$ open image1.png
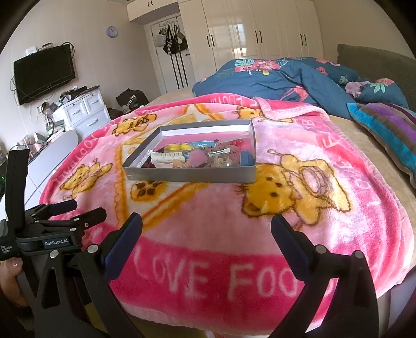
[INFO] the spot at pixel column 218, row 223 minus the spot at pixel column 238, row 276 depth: 0.068 m
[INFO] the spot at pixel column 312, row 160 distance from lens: 0.301 m
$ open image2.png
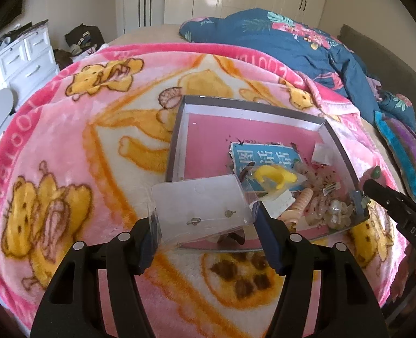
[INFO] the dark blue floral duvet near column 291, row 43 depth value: 0.365 m
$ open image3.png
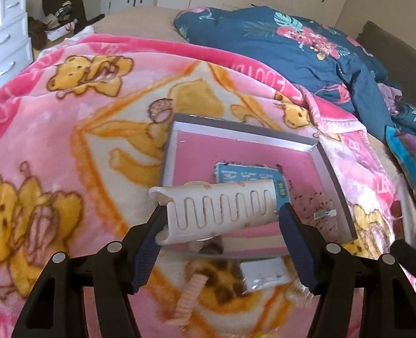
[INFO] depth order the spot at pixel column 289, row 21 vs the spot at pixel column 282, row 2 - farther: The spot at pixel column 282, row 2
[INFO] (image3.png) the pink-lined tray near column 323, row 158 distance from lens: 0.370 m
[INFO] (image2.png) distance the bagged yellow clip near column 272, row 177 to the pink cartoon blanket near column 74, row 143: 0.302 m
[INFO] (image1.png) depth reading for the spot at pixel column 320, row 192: 0.222 m
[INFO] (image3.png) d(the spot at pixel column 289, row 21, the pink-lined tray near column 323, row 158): 0.505 m
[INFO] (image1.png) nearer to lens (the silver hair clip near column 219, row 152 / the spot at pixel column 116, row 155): The silver hair clip near column 219, row 152
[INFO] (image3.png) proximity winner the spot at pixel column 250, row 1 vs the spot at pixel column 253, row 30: The spot at pixel column 253, row 30
